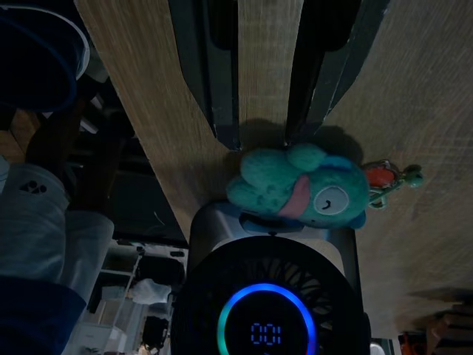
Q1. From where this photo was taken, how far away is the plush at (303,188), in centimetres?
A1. 19.7

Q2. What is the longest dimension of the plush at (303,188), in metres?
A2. 0.092

